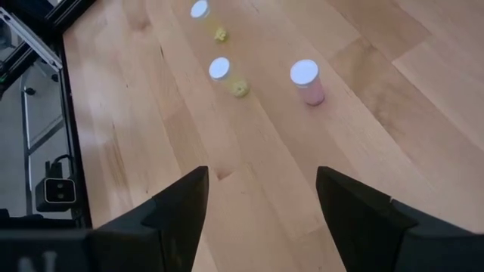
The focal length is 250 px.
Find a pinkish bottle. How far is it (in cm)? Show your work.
Location: (305, 70)
Edge pixels: (296, 85), (320, 80)
Size in the image = √((320 − 296)² + (85 − 80)²) = 25 px
Real size ≈ 2.4 cm
Distance from the camera = focal length × real size ÷ size in the image = 250 × 2.4 ÷ 25 = 24.0 cm
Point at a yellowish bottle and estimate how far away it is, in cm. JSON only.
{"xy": [224, 75], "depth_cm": 27.2}
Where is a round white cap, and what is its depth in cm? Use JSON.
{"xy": [199, 11], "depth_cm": 31.5}
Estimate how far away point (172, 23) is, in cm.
42.9
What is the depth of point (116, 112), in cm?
43.1
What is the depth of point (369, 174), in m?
0.239
